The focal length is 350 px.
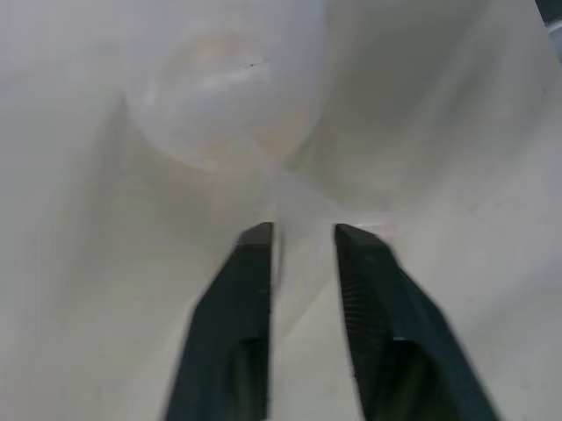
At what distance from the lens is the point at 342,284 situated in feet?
0.288

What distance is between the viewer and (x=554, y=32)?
19.8 cm

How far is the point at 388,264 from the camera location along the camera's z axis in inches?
2.88

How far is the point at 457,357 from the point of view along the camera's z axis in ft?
0.199

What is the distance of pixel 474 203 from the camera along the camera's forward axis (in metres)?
0.159

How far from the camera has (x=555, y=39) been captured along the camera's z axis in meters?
0.197

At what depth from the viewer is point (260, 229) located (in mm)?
88
